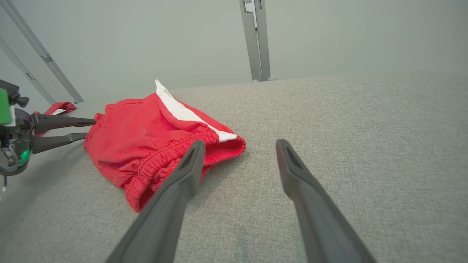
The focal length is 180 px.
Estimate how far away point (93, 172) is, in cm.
24.5
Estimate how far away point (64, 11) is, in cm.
65.3
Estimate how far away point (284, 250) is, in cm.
13.3
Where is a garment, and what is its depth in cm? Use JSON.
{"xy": [142, 136], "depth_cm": 18.5}
